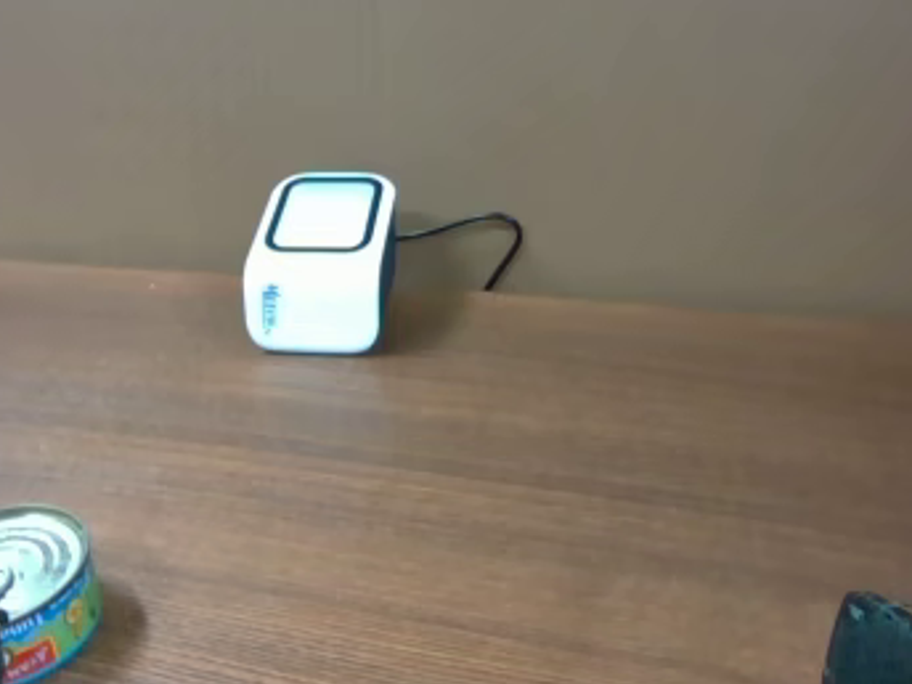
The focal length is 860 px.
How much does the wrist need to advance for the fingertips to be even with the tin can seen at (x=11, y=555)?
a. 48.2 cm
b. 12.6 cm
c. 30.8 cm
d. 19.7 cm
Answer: d
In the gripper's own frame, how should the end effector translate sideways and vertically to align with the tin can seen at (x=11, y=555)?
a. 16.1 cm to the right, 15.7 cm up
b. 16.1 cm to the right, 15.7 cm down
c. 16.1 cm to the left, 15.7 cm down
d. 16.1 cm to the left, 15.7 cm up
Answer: c
